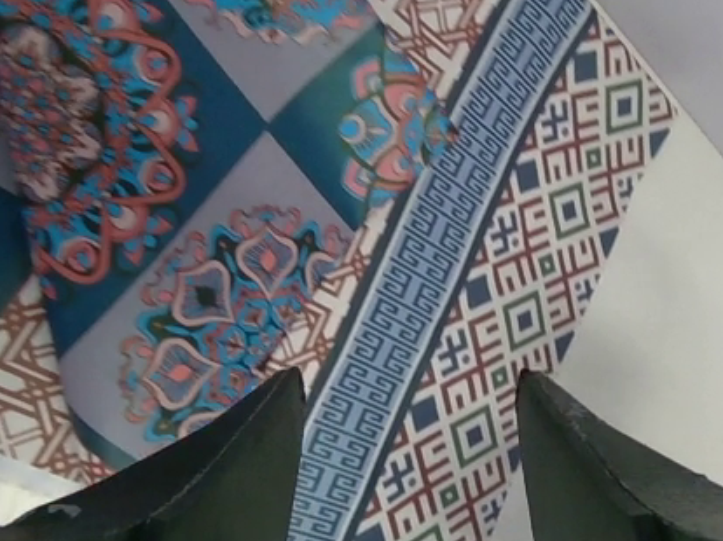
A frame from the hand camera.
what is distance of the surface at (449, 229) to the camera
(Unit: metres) Roughly 0.307 m from the viewpoint.
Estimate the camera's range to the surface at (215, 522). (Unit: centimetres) 8.5 cm.
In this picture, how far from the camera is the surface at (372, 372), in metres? Its depth is about 0.293 m.
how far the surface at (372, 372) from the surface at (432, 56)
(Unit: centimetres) Around 13.7 cm.
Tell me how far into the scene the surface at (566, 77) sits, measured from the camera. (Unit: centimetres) Depth: 33.1 cm.
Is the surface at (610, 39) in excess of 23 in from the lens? no
